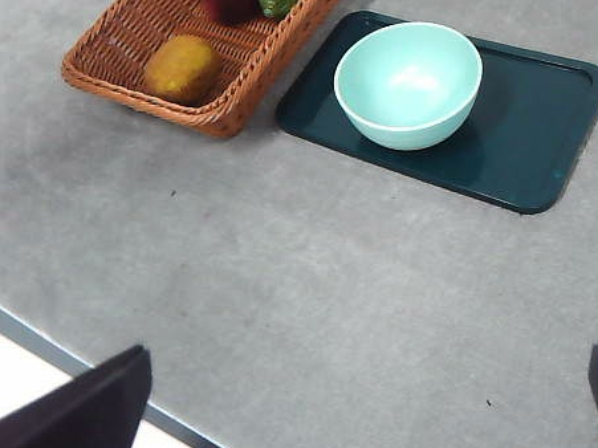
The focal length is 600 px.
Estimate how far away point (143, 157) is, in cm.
56.0
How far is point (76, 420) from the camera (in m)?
0.097
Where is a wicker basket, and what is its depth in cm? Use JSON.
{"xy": [133, 28], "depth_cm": 59.6}
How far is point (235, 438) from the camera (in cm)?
41.0
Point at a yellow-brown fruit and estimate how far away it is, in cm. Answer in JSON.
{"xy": [182, 69], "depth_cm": 54.4}
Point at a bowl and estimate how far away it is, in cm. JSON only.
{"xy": [409, 85], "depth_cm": 53.2}
